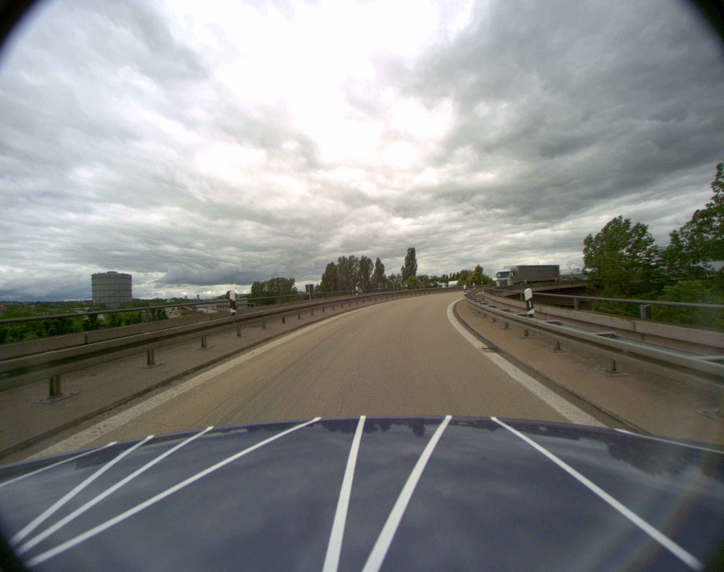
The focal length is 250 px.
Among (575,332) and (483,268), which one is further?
(483,268)

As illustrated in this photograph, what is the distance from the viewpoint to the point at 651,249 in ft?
143

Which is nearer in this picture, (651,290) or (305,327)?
(305,327)

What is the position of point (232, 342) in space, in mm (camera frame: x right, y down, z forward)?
(-3715, 1516, 7233)

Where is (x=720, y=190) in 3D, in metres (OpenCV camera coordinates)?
(48.63, -13.41, 34.64)

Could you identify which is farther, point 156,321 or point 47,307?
point 156,321

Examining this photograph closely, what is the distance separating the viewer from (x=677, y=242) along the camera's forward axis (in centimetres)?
4271

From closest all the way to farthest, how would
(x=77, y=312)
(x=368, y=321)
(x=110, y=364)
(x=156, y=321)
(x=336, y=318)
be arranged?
(x=110, y=364), (x=368, y=321), (x=336, y=318), (x=77, y=312), (x=156, y=321)

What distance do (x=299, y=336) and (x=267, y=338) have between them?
102 centimetres

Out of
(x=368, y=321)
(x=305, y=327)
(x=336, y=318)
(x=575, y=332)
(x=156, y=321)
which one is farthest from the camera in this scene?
(x=156, y=321)

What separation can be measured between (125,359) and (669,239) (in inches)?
2768

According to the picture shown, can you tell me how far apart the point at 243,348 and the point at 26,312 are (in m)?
46.7

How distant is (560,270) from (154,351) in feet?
204

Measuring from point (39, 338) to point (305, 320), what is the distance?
40534 mm

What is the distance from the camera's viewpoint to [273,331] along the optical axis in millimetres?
8894

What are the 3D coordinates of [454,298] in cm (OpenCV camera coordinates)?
(863, 95, 2404)

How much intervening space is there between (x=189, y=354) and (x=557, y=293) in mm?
61329

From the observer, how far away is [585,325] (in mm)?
5525

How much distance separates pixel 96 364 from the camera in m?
3.57

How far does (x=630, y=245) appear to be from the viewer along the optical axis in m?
45.5

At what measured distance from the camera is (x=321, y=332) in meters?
9.07

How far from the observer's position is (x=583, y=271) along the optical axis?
50814 mm

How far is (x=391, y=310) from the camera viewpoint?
51.3 ft
